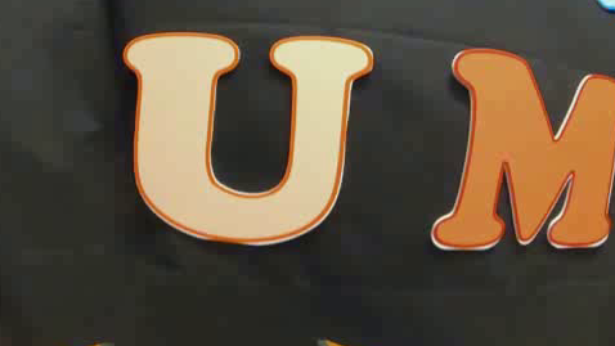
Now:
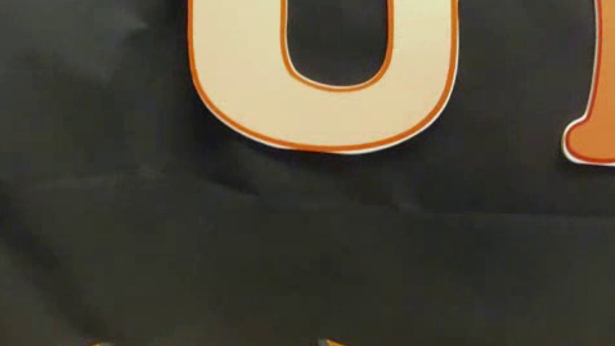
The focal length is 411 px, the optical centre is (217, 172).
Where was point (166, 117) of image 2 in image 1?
[114, 205]
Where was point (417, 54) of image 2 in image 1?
[310, 170]
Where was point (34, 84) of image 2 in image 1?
[6, 170]
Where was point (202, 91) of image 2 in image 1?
[143, 192]
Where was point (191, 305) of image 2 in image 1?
out of view
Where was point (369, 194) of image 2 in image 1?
[271, 273]
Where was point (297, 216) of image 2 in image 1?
[214, 289]
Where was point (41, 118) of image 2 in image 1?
[11, 199]
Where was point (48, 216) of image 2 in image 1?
[12, 280]
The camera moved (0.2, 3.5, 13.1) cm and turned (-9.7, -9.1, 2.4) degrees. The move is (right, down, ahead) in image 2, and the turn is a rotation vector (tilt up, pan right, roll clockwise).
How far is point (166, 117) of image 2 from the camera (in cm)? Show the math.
Same point in image 1: (114, 205)
Lens distortion: too large to triangulate
Depth: about 50.3 cm
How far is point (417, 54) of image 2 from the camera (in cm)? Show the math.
Same point in image 1: (310, 170)
Lens distortion: too large to triangulate
Depth: about 37.5 cm
